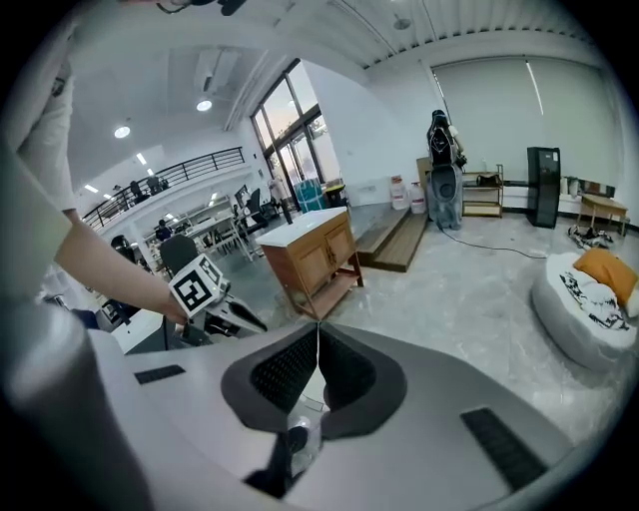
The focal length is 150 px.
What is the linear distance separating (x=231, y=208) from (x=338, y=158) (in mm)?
6962

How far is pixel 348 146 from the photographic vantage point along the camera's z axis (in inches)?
111.06

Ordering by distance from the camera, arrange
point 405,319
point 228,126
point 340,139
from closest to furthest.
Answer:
point 405,319, point 340,139, point 228,126

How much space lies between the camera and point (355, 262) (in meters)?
1.280

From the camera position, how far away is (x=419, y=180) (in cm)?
225.6

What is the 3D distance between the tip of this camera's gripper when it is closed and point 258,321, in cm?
24.8

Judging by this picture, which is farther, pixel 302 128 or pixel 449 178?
pixel 302 128

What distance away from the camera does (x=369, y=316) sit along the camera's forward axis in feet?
3.546

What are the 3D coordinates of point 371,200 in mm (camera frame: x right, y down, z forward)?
(1065, -1102, 3017)

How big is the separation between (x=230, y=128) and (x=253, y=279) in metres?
7.249

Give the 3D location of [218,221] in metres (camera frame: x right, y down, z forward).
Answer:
(-1.385, -0.421, 1.790)

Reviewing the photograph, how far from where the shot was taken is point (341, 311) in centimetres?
121.6

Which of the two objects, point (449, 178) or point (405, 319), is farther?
point (449, 178)

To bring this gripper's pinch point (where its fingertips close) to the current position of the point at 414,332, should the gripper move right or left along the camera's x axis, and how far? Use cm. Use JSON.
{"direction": "right", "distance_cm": 61.7}

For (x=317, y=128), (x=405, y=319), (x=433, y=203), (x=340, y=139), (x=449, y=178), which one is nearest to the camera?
(x=405, y=319)

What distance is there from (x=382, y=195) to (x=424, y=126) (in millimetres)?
1472

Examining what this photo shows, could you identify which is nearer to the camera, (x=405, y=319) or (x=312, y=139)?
(x=405, y=319)

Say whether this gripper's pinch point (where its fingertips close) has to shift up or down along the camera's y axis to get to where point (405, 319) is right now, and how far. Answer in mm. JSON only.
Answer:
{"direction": "down", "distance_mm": 424}

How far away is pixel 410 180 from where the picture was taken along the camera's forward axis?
7.892 feet

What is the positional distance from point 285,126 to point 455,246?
5.406 metres

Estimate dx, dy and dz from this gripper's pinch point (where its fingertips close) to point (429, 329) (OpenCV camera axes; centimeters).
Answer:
(71.2, 45.2, 69.4)

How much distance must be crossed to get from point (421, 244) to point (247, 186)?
24.922ft

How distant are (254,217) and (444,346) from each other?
256.5 cm

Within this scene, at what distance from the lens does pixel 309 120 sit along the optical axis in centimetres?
329.7

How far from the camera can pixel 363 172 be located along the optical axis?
2920 mm

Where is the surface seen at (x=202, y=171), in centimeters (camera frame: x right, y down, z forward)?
(-474.9, -324.2, 470.3)

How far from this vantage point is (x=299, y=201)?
334.5cm
